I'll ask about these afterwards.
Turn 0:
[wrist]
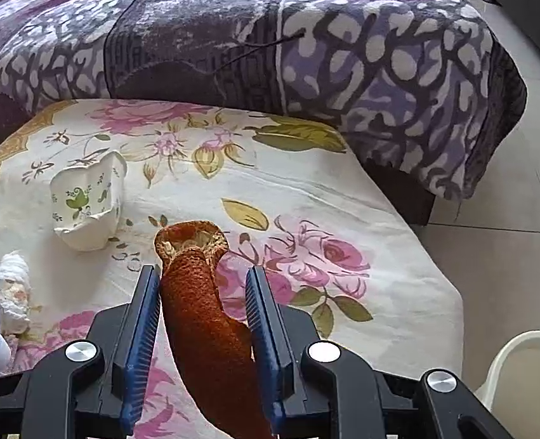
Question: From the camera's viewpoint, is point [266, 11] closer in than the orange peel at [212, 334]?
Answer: no

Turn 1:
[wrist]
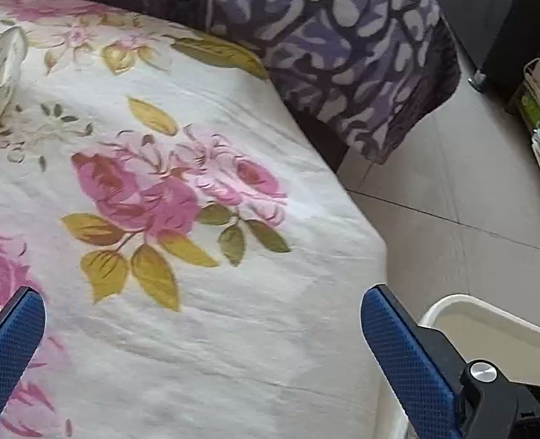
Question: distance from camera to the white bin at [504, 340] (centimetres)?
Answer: 25.9 cm

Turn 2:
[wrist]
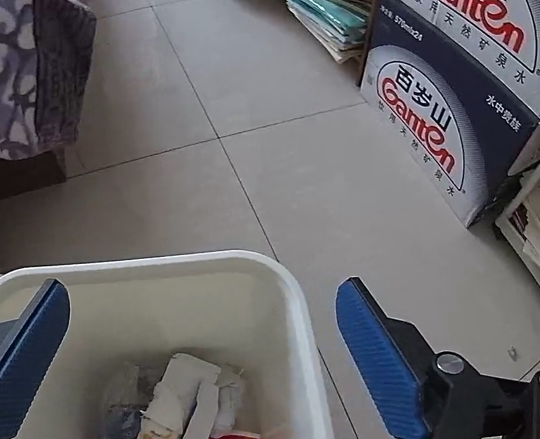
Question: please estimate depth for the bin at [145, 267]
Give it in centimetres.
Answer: 24.2 cm

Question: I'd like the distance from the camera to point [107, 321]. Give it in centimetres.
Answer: 28.5 cm

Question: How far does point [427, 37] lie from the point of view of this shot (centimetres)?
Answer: 53.7 cm

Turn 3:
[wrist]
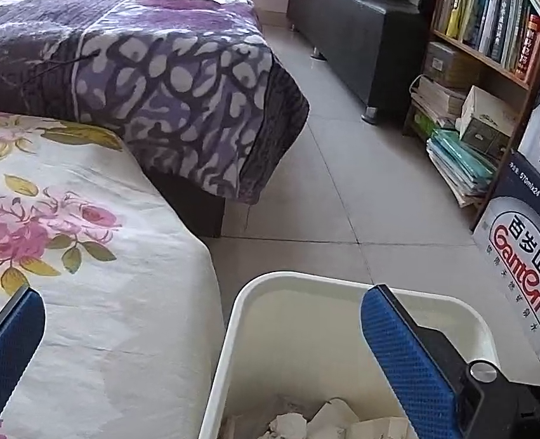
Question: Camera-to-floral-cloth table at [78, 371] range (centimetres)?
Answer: 21.4 cm

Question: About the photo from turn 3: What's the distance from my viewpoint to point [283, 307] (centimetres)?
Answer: 31.7 cm

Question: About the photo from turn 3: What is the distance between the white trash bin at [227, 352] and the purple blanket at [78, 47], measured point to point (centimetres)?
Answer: 46.6 cm

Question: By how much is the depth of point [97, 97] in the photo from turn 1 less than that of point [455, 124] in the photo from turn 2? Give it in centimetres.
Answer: 28.3 cm

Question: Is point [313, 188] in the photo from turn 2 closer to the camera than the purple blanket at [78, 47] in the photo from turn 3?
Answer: no

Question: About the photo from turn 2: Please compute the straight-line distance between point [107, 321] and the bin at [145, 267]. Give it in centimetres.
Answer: 8.2 cm

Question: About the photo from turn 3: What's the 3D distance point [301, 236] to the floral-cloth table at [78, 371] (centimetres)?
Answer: 58.5 cm

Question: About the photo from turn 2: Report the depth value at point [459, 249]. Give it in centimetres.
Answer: 58.8 cm

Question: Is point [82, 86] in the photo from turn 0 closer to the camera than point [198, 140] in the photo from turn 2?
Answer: yes

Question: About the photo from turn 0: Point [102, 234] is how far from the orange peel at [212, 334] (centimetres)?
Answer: 25.4 cm

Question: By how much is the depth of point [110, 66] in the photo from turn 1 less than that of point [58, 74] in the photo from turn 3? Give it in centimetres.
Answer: 16.5 cm

